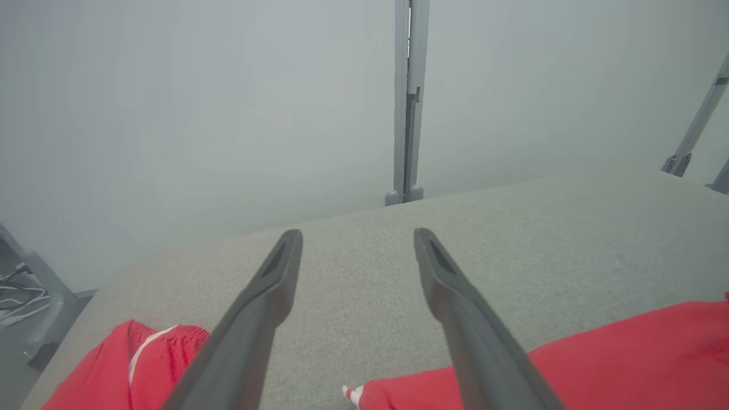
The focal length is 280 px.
For this image, is the surface at (127, 196) less than 100 centimeters away from the camera? (Y/N)
Y
Which is closer: the surface at (468, 375), the surface at (357, 158)? Reply in plain English.
The surface at (468, 375), I think.
i need the depth for the surface at (216, 303)
Use centimetres. Reply in plain English.
Estimated at 32.0 centimeters.
Report the depth value at the surface at (418, 145). Use centimetres. Reply in plain English.
Depth: 72.1 centimeters.
Find the depth of the surface at (638, 172). Use centimetres. Reply in plain English.
Maybe 54.0 centimeters.
